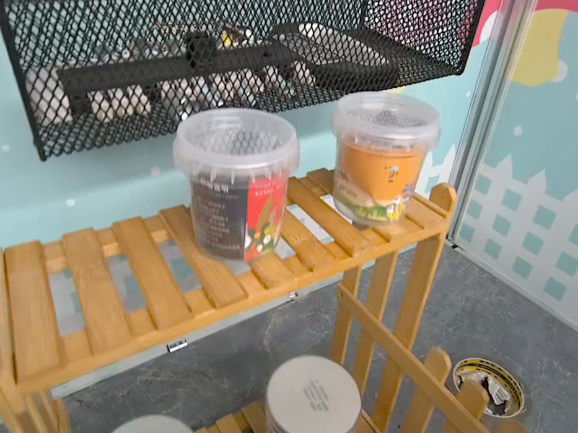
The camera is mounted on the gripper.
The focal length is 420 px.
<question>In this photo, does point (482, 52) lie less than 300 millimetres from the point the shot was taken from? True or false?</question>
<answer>false</answer>
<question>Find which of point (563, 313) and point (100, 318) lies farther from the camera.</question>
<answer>That would be point (563, 313).</answer>
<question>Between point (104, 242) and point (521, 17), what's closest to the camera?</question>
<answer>Point (104, 242).</answer>
